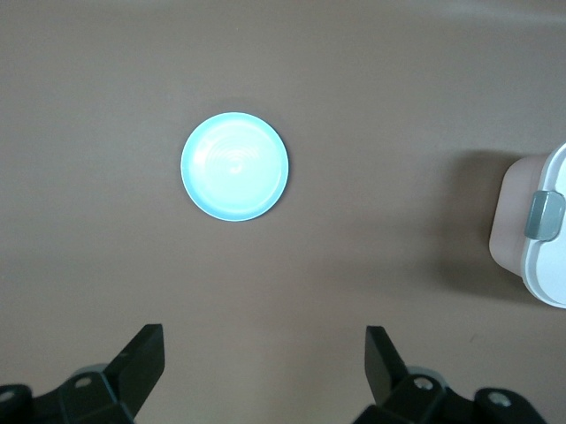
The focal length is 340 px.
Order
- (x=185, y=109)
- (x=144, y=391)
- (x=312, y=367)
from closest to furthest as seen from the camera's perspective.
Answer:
(x=144, y=391), (x=185, y=109), (x=312, y=367)

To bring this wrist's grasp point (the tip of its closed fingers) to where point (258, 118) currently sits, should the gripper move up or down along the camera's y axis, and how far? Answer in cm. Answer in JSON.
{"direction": "up", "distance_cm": 22.6}

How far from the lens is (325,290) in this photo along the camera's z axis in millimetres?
623

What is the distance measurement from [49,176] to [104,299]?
0.25 meters

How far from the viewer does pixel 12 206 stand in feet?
2.04

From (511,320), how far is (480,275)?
104 mm

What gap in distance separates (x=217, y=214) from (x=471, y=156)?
453mm

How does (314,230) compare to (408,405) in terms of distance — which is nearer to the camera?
(408,405)

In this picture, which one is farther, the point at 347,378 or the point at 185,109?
the point at 347,378

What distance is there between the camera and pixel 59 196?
2.031 ft

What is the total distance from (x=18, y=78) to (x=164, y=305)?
478 millimetres

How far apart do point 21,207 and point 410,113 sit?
718 mm

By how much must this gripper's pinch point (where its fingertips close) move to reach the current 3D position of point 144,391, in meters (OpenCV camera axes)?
(-0.045, 0.006, -0.032)

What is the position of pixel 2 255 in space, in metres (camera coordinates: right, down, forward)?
(-0.529, 0.075, 0.633)

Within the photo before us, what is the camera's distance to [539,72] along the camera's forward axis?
1.878 feet

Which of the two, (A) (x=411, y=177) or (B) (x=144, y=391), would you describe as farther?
(A) (x=411, y=177)

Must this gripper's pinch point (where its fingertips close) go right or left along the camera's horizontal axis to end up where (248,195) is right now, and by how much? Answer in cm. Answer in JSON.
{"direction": "left", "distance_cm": 5.6}

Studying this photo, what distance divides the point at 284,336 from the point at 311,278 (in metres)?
0.12

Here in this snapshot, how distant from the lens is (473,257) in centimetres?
60.9

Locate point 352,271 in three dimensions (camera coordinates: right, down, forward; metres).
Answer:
(0.120, 0.101, 0.618)

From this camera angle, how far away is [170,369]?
64.9 centimetres

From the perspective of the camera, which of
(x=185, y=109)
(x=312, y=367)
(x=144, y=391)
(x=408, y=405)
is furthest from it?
(x=312, y=367)

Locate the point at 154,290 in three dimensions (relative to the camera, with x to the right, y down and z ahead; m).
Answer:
(-0.244, 0.138, 0.633)

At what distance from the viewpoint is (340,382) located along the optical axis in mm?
641

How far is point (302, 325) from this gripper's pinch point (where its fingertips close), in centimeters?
48.9

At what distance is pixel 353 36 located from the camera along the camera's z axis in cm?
57.5

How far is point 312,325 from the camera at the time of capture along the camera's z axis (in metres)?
0.63
